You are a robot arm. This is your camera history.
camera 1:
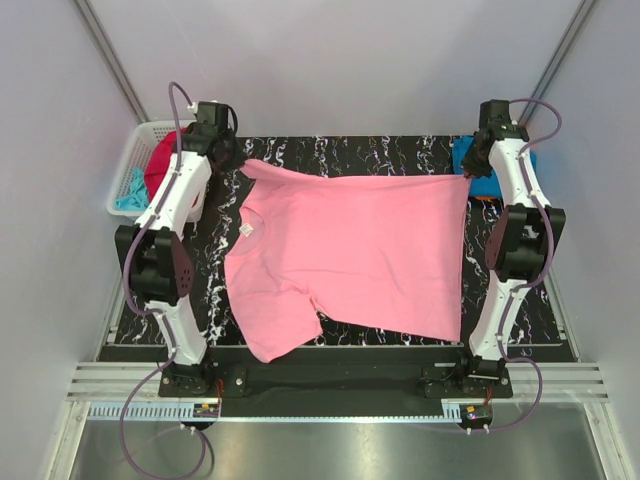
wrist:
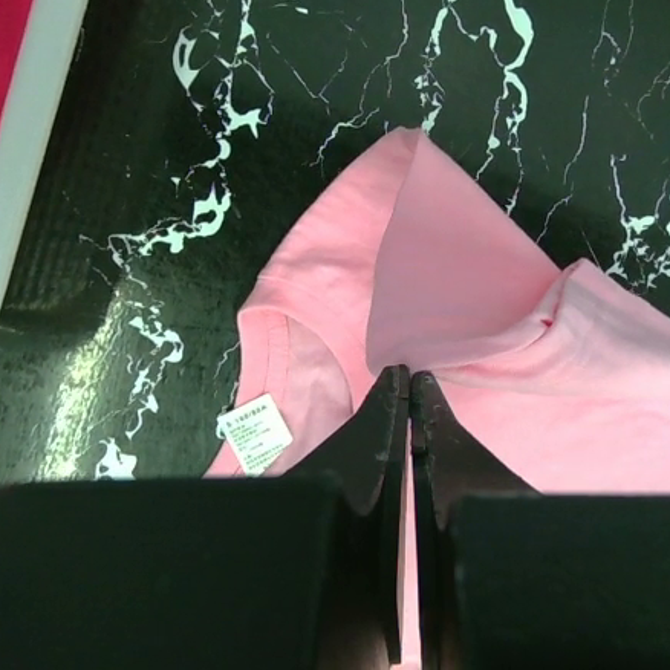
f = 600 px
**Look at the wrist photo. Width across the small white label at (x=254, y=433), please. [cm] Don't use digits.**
Three centimetres

